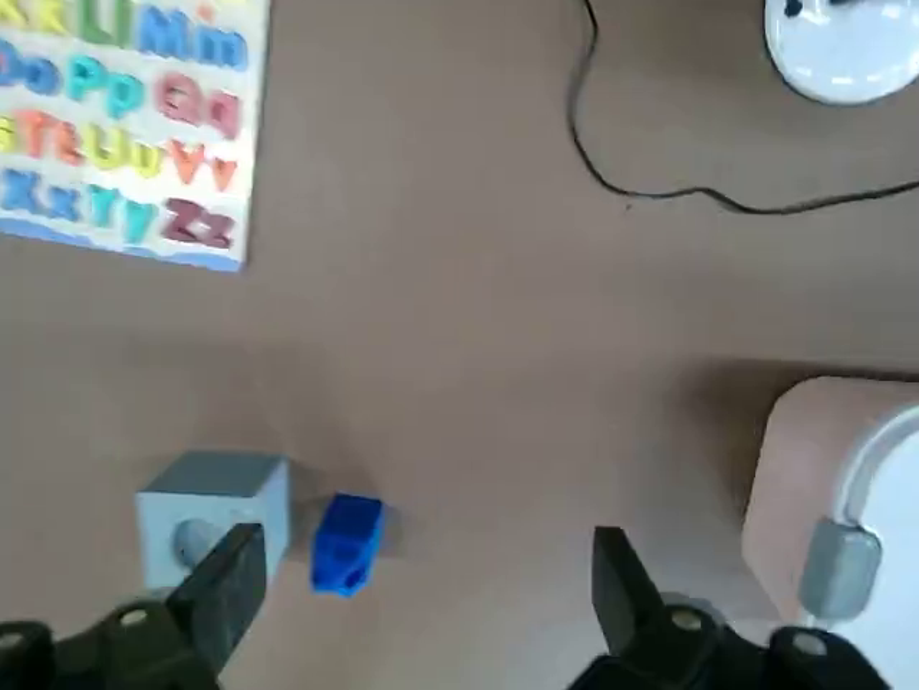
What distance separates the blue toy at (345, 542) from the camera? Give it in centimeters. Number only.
44.4
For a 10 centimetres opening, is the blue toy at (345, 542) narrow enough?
yes
